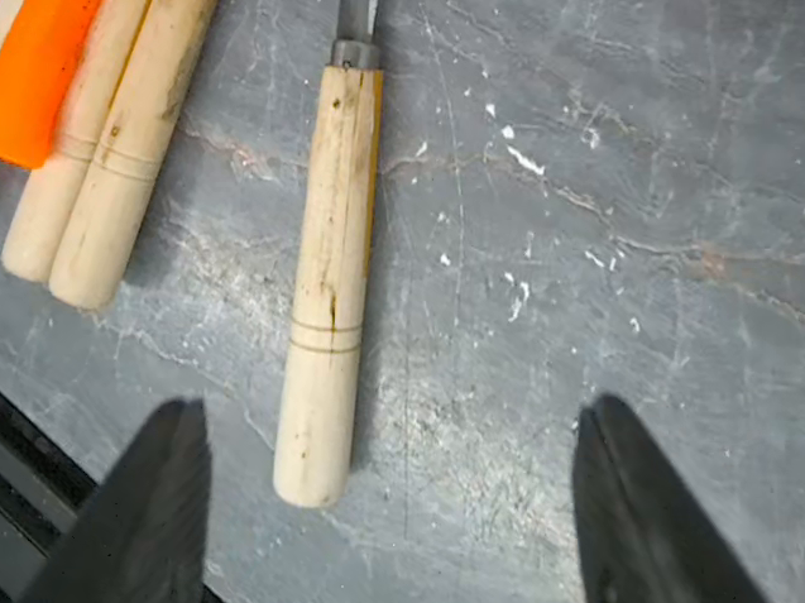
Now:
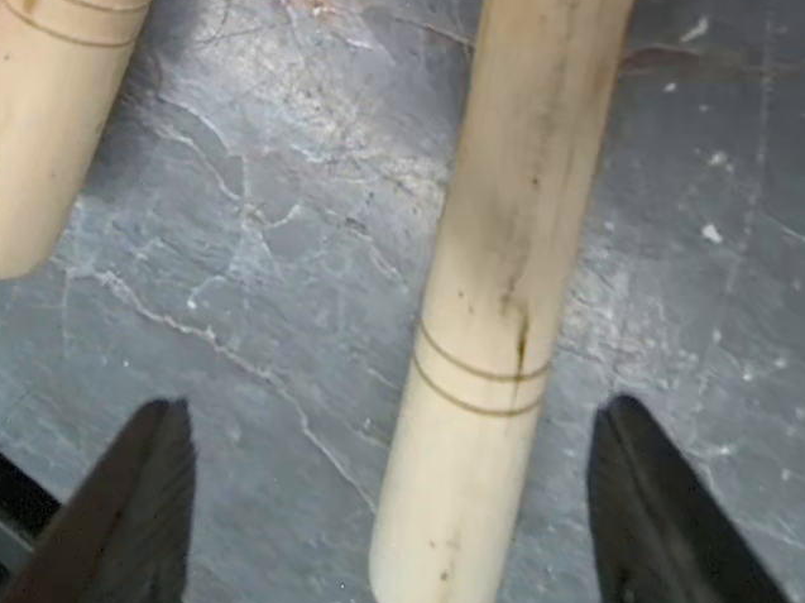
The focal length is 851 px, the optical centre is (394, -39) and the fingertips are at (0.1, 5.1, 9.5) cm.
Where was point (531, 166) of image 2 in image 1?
[329, 211]
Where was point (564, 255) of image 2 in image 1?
[353, 261]
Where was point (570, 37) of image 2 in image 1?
[340, 146]
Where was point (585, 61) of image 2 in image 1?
[349, 157]
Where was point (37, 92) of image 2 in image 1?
[106, 202]
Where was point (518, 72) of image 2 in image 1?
[320, 167]
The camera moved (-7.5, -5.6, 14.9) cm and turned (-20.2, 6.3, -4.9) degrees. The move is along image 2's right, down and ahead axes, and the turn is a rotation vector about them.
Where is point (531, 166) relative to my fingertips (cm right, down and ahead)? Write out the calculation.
Same point in image 1: (329, 211)
Lens distortion: small
With the camera's turn undone = (329, 211) rotated by (20.2, -6.3, 4.9) degrees = (229, -105)
Parallax in x = 229 - 531 = -302 px
Pixels from centre = 229 - 394 = -165 px
Depth = (focal length * move right - pixels from centre * move ahead) / parallax = (851 * (-7.5) - (-165) * 14.9) / (-302) = (-6382.5 - (-2458.5)) / (-302) = -3924 / (-302) = 13.0 cm
Right of the camera ~ 2.1 cm
Down from the camera ~ 2.9 cm
Offset = (right, down, depth) - fingertips = (2.1, 2.9, 13.0) - (0.1, 5.1, 9.5) = (2.0, -2.2, 3.5) cm
Between the fingers? no
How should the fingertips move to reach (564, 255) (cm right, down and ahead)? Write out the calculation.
Same point in image 1: (353, 261)
Lens distortion: small
With the camera's turn undone = (353, 261) rotated by (20.2, -6.3, 4.9) degrees = (251, -57)
Parallax in x = 251 - 564 = -313 px
Pixels from centre = 251 - 394 = -143 px
Depth = (focal length * move right - pixels from centre * move ahead) / parallax = (851 * (-7.5) - (-143) * 14.9) / (-313) = (-6382.5 - (-2130.7)) / (-313) = -4251.8 / (-313) = 13.6 cm
Right of the camera ~ 2.7 cm
Down from the camera ~ 4.4 cm
Offset = (right, down, depth) - fingertips = (2.7, 4.4, 13.6) - (0.1, 5.1, 9.5) = (2.6, -0.7, 4.1) cm
Between the fingers? no
